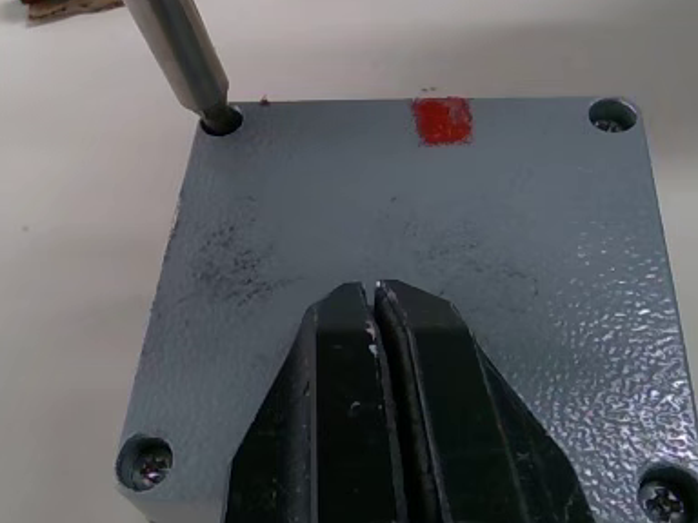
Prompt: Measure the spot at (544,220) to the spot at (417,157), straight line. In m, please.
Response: 0.023 m.

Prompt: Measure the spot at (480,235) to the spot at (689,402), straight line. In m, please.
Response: 0.036 m.

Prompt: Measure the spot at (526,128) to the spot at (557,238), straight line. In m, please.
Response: 0.022 m.

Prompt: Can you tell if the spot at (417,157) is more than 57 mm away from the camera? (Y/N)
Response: Y.

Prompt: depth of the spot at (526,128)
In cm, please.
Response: 12.2 cm.

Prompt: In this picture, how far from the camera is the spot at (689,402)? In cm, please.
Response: 9.6 cm.

